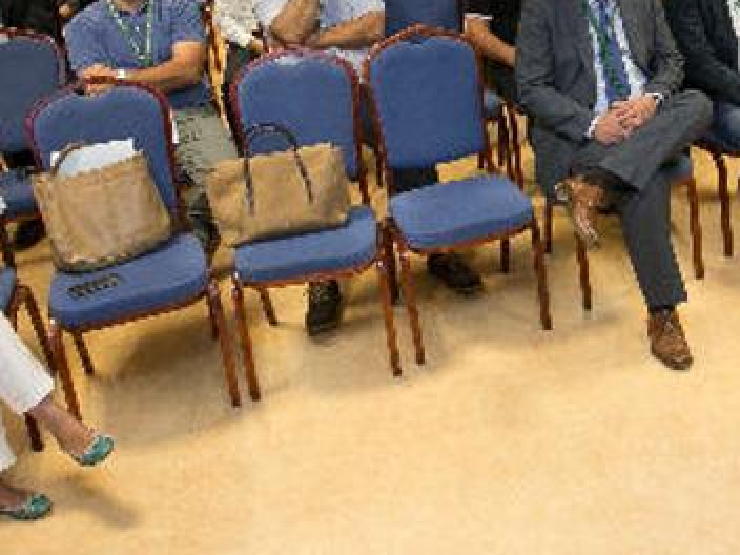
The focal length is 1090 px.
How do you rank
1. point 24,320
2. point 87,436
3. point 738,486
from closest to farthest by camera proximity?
point 738,486 → point 87,436 → point 24,320

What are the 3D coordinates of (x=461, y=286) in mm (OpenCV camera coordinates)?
(354, 35, 4179)

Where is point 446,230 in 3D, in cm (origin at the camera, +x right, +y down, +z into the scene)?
(25, -16, 357)

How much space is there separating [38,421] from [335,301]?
1089mm

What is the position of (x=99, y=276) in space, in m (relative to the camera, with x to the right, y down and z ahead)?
(-0.81, -0.01, 3.58)

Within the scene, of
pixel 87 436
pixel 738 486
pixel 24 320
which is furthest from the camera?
pixel 24 320

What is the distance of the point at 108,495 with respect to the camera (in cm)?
342

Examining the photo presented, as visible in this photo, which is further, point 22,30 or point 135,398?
point 22,30

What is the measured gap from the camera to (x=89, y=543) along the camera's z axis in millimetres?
3229

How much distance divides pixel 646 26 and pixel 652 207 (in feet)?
2.58

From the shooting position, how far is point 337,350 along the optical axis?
13.0ft

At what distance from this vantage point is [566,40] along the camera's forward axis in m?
3.85

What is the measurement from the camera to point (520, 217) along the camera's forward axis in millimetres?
3580

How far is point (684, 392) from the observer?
333cm

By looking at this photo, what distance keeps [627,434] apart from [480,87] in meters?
1.47

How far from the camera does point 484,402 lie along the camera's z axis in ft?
11.5

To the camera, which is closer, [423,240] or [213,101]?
[423,240]

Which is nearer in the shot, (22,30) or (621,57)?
(621,57)

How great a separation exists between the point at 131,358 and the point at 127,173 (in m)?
0.81

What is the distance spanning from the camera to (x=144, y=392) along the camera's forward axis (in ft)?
12.9

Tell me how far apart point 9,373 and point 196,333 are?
0.98 meters

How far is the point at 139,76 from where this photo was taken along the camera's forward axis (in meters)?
4.39

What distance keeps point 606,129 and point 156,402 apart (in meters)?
1.77
